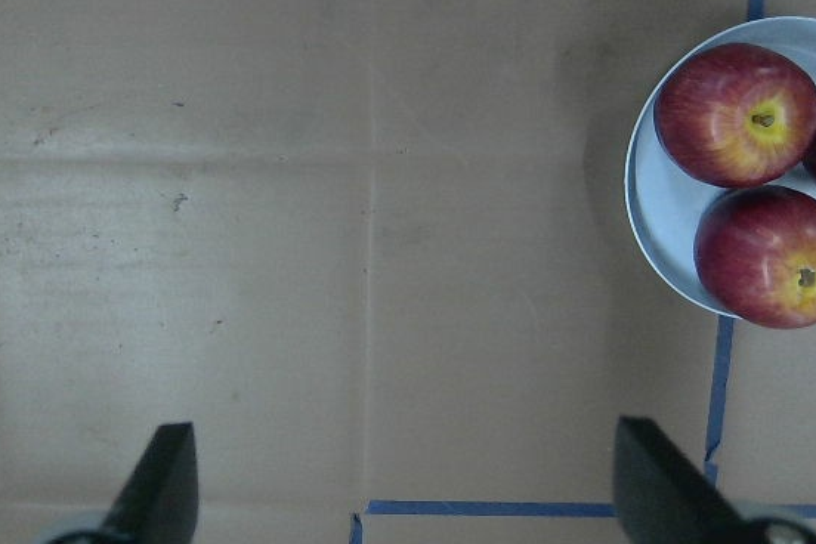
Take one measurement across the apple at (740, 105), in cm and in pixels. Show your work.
Real size ≈ 7.7 cm
Edges: (698, 180), (773, 50)
Apparent size = √((773 − 698)² + (180 − 50)²) = 150 px
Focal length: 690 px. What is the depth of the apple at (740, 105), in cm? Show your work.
Distance from the camera = focal length × real size / apparent size = 690 × 7.7 / 150 = 35.4 cm
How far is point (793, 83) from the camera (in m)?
0.353
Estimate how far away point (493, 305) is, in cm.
43.9
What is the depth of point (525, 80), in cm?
42.0
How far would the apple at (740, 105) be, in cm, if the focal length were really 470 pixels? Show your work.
Distance from the camera = focal length × real size / apparent size = 470 × 7.7 / 150 = 24.1 cm
